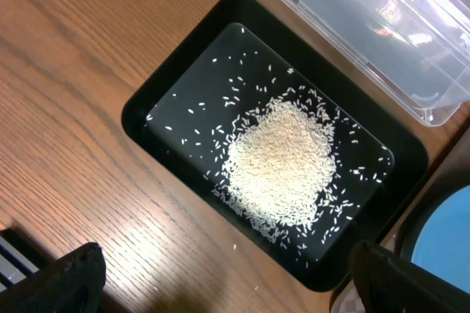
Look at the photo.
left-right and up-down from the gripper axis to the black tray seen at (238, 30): right by 1.4 centimetres; up by 5.9 centimetres
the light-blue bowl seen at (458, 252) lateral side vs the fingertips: right
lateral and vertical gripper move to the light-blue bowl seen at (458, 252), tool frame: right by 26.1 centimetres; down by 16.4 centimetres
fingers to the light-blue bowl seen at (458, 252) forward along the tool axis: 16.6 centimetres
